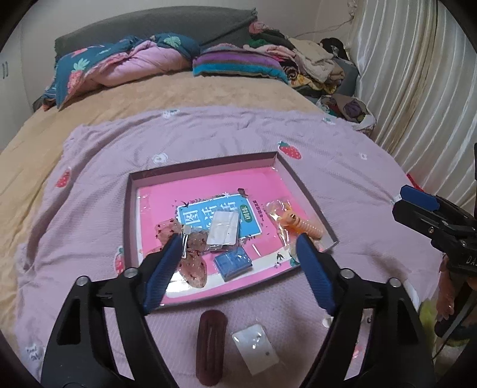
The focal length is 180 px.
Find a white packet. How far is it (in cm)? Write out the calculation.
Location: (224, 228)
Opposite edges: (210, 226), (238, 228)
Size in pixels = √((238 − 210)² + (228 − 226)²) = 28 px
True size ≈ 4.1 cm
Depth = focal length × true size / size in pixels = 180 × 4.1 / 28 = 26.4 cm
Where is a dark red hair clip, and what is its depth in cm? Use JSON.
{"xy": [211, 346], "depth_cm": 15.8}
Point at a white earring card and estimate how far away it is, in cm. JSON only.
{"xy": [255, 348], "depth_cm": 16.1}
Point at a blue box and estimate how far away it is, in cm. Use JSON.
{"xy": [233, 263], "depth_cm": 22.6}
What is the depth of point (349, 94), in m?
1.453
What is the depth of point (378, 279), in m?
0.233
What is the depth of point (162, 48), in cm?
80.5
